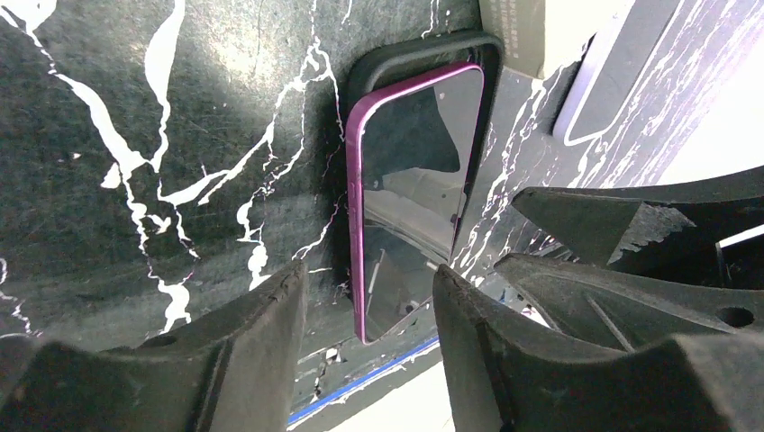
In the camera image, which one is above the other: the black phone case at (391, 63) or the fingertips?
the black phone case at (391, 63)
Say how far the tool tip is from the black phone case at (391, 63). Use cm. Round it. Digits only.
7
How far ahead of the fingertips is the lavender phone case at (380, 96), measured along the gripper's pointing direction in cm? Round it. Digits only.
3
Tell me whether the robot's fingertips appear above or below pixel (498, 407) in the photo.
above
